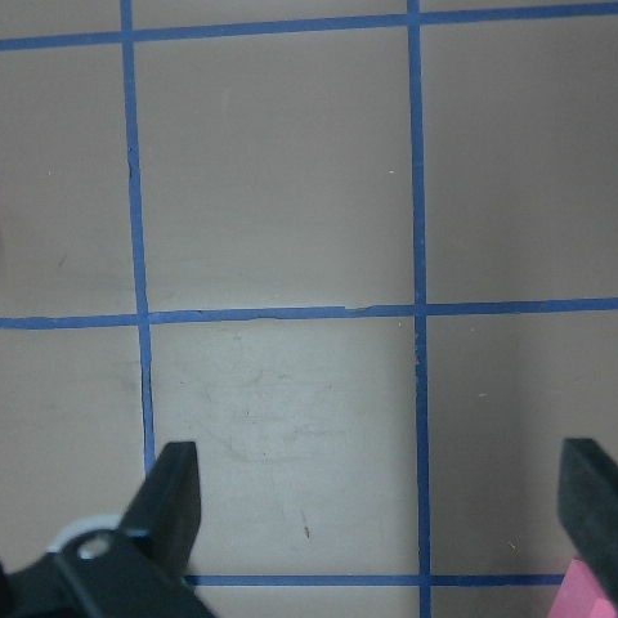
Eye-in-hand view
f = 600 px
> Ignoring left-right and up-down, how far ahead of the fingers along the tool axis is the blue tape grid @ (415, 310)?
13.7 inches in the pointing direction.
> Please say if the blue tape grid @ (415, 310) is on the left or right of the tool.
Looks like right.
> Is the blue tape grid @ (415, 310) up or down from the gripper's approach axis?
You'd move down.
